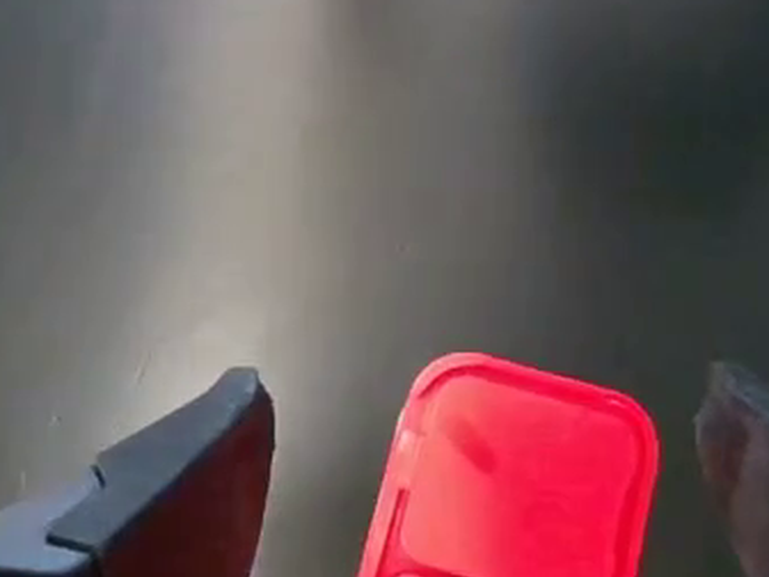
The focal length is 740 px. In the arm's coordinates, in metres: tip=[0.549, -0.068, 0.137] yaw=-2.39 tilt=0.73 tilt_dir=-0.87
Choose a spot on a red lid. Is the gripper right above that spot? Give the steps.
Red lid: at (506, 523)
Where the gripper would land: (467, 437)
Gap right in the picture ≈ 0.007 m
Gap up in the picture ≈ -0.015 m
Picture right, in the arm's axes = (cos(yaw), sin(yaw)) = (cos(-2.39), sin(-2.39)) = (-0.731, -0.683)
Picture up, in the arm's axes = (-sin(yaw), cos(yaw)) = (0.683, -0.731)
Move = gap right * picture right + gap up * picture up = 0.007 * (-0.731, -0.683) + (-0.015) * (0.683, -0.731) = (-0.015, 0.006) m
New position = tip + move = (0.549, -0.068) + (-0.015, 0.006) = (0.534, -0.062) m
Distance to move = sqrt((-0.015)^2 + 0.006^2) = 0.016 m
Lined up (within 0.02 m)? 0.016 < 0.02, so yes
